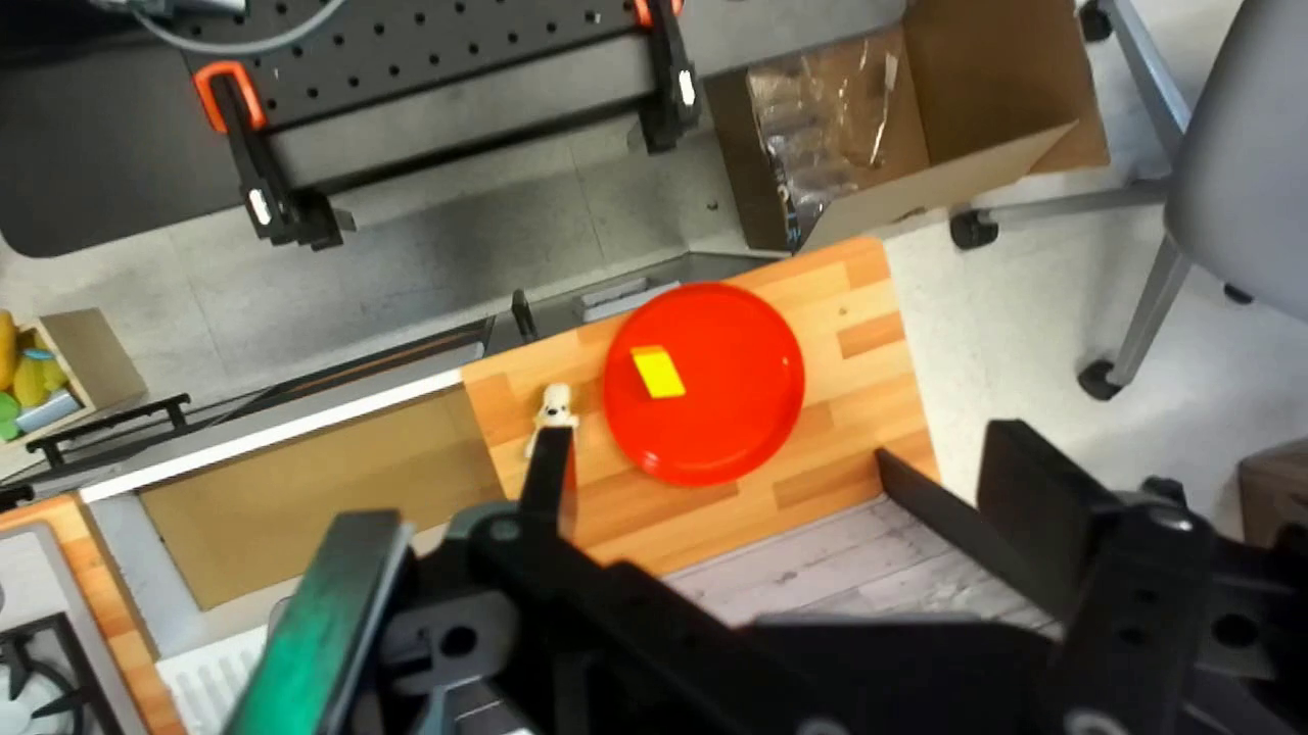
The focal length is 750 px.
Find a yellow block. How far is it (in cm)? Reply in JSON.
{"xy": [657, 374], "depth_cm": 63.8}
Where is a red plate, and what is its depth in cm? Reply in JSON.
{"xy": [715, 440], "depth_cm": 66.5}
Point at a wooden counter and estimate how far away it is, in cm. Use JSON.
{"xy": [870, 337], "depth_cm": 68.5}
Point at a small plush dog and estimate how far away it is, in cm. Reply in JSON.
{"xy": [554, 405], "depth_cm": 62.9}
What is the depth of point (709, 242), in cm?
121.8
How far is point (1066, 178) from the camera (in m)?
1.292
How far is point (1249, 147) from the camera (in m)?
0.832
